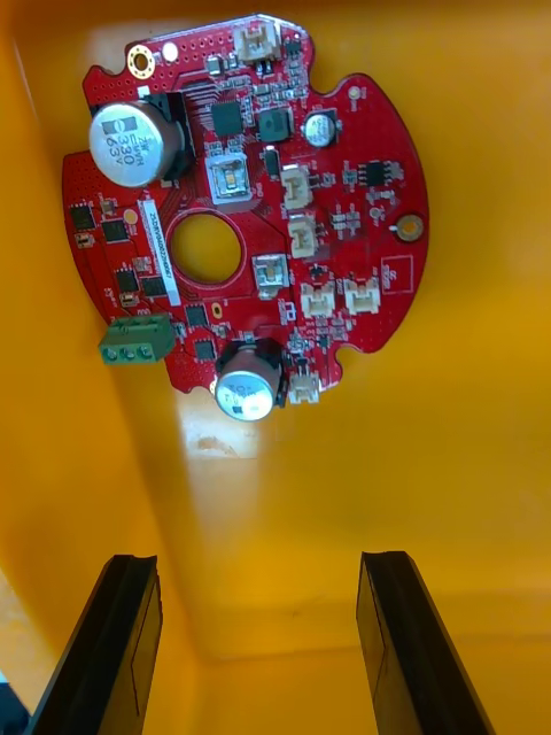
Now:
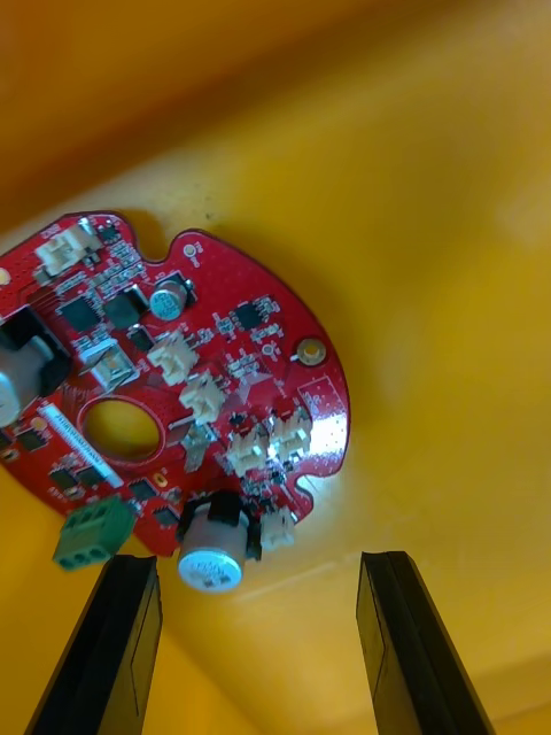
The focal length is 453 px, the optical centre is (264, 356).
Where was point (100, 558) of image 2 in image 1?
[145, 359]
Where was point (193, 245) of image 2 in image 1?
[359, 88]
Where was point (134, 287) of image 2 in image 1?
[289, 110]
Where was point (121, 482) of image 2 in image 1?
[178, 302]
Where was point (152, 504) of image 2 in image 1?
[197, 334]
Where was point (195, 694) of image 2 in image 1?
[147, 539]
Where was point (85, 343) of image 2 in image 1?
[216, 149]
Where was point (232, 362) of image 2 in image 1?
[339, 213]
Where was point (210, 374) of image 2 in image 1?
[314, 219]
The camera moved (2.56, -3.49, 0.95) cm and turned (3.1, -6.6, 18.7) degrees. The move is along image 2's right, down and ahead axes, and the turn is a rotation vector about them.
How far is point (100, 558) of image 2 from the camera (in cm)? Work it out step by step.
In image 1: (145, 359)
Lens distortion: small
Corrected for the turn = (145, 359) rotated by (-3.1, 6.6, -18.7) degrees = (209, 412)
Parallax in y = 412 - 558 = -146 px
Pixels from centre = 412 - 356 = 56 px
Depth = (focal length * move down - pixels from centre * move ahead) / parallax = (453 * (-3.49) - 56 * 0.95) / (-146) = (-1580.97 - 53.2) / (-146) = -1634.17 / (-146) = 11.2 cm
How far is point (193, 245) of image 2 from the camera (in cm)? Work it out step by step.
In image 1: (359, 88)
Lens distortion: small
Corrected for the turn = (359, 88) rotated by (-3.1, 6.6, -18.7) degrees = (323, 91)
Parallax in y = 91 - 245 = -154 px
Pixels from centre = 91 - 356 = -265 px
Depth = (focal length * move down - pixels from centre * move ahead) / parallax = (453 * (-3.49) - (-265) * 0.95) / (-154) = (-1580.97 - (-251.75)) / (-154) = -1329.22 / (-154) = 8.6 cm
